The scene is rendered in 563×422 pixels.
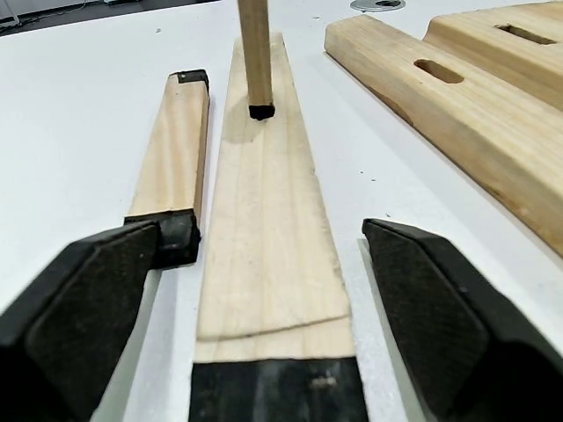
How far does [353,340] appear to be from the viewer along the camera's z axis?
6.4 cm

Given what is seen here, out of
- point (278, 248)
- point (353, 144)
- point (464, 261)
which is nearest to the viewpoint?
point (464, 261)

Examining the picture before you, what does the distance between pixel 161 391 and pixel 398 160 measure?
137 millimetres

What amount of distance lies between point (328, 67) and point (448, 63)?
8.8 centimetres

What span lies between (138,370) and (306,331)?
5.1 cm

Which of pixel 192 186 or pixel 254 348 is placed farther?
pixel 192 186

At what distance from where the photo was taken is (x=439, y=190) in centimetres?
12.1

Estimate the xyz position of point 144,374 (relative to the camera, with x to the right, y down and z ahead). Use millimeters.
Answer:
(-37, 45, 77)

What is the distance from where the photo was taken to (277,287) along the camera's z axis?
76mm

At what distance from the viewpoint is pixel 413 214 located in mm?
111

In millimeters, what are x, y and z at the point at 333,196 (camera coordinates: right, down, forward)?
(27, -10, 119)

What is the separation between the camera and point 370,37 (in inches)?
8.02

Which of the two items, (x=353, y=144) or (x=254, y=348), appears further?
(x=353, y=144)

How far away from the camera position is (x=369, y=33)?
0.682 feet

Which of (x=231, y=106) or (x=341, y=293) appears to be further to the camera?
(x=231, y=106)

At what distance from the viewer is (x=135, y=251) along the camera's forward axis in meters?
0.082

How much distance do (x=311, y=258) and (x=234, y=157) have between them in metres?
0.063

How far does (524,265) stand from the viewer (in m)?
0.092

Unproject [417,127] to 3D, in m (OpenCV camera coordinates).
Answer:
(0.081, -0.051, 0.151)

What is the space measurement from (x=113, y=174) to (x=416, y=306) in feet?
0.487

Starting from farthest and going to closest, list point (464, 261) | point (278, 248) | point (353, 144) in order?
point (353, 144) > point (278, 248) > point (464, 261)

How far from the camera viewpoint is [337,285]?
7.5 cm

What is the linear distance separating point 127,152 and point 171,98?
0.145ft
